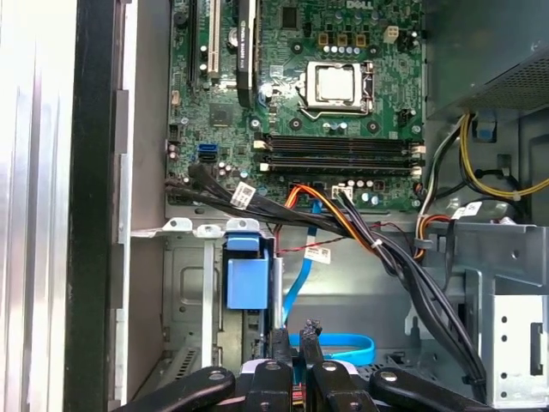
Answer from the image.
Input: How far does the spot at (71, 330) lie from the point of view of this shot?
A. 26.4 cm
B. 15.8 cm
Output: B
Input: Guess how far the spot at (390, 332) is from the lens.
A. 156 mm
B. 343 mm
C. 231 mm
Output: B
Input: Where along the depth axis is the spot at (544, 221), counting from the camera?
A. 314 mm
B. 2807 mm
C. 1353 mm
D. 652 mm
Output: A
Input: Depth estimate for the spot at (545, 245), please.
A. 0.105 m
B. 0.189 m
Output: B
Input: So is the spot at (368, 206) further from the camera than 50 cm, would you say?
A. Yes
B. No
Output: B
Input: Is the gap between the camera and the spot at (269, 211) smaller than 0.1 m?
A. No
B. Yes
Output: A
